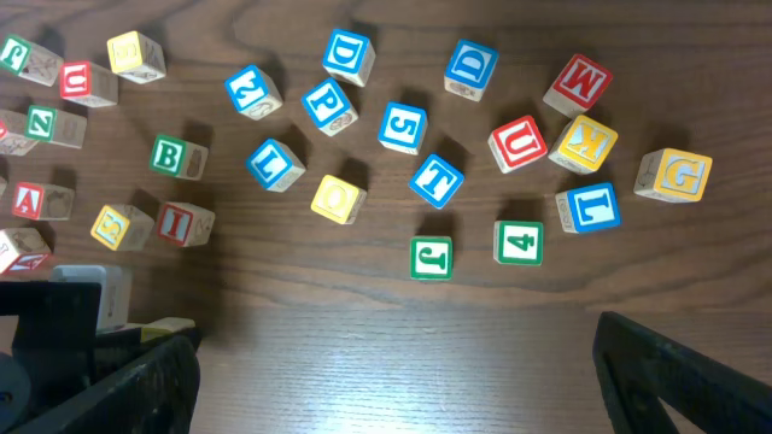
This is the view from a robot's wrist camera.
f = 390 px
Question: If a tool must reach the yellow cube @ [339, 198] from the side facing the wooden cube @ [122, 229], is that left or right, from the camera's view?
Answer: left

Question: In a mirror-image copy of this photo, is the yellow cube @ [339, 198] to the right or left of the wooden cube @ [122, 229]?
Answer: left

